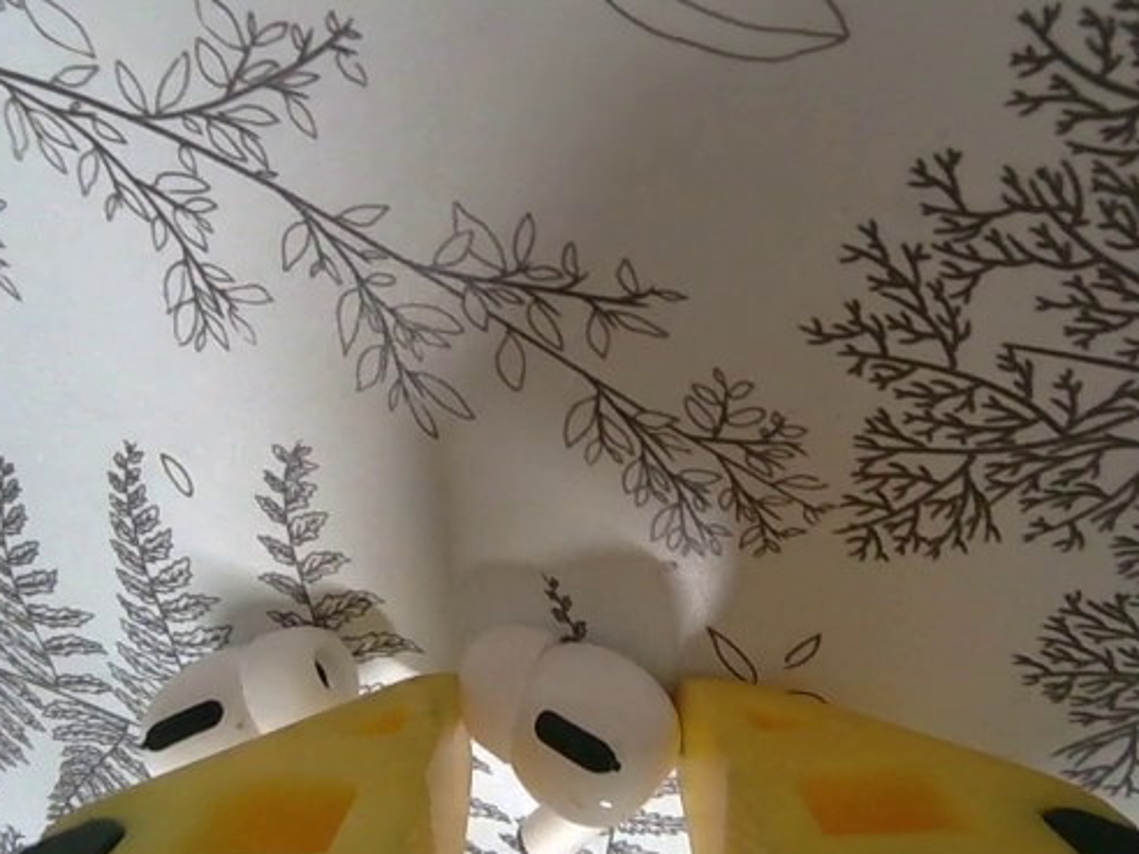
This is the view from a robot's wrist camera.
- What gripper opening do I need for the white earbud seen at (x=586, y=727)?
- The white earbud seen at (x=586, y=727): about 1.7 centimeters.
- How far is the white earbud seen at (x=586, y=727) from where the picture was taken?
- Around 8.5 centimeters.
